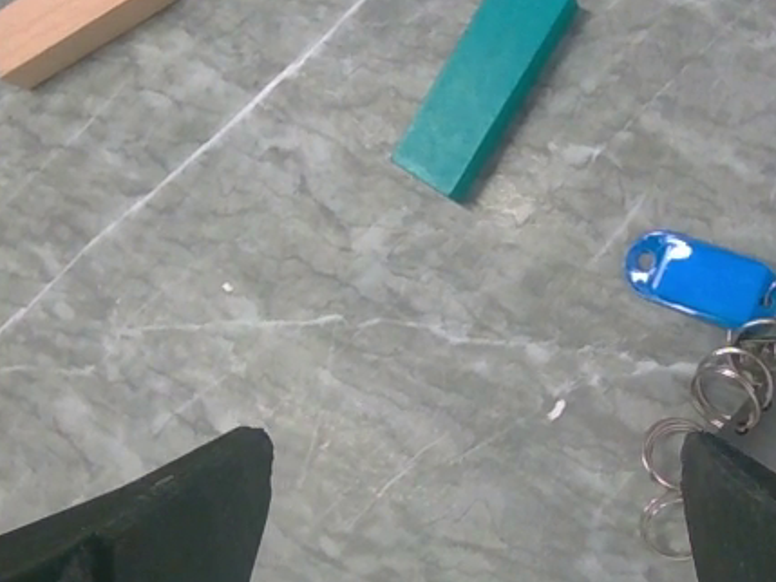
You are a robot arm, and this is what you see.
1. Do you know how far the fingertips are from the blue key near <708, 282>? Roughly is fine.
12 cm.
2. How far the fingers are from the teal block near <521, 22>? Roughly is fine.
16 cm.
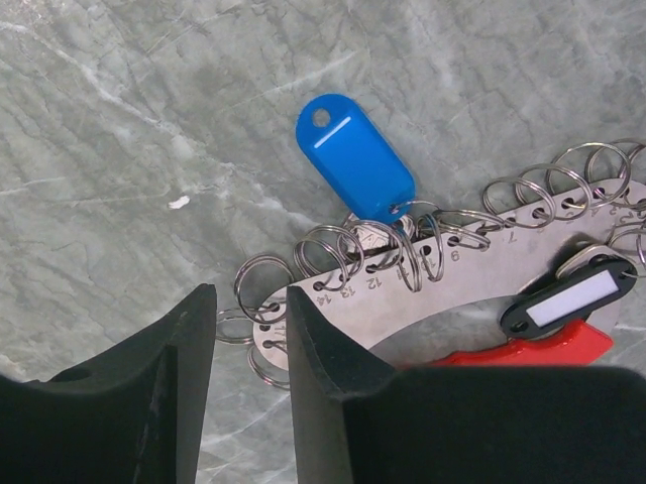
3. Do you know how far the fingertips are from the blue-tagged key? Roughly is fine.
6 cm.
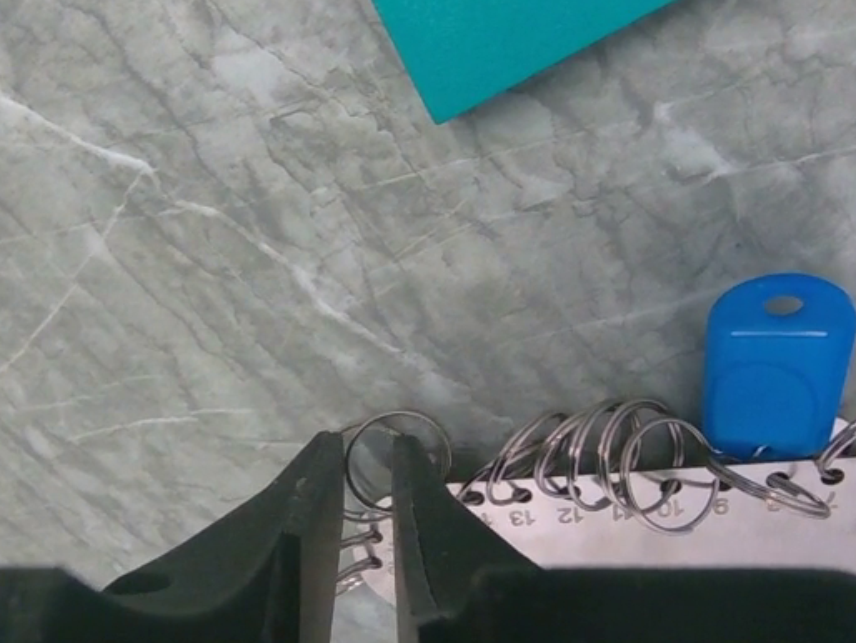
4. Do you know how far the fingertips are from the teal block? Roughly is fine.
8 cm.
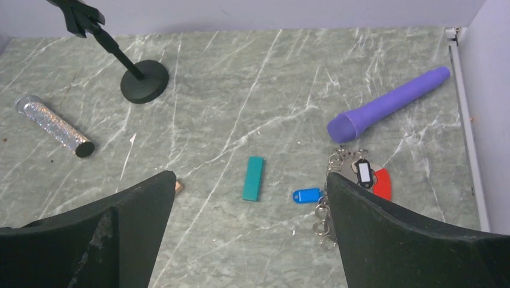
5. Do you know how far the fingertips are from the blue-tagged key? Roughly is fine.
29 cm.
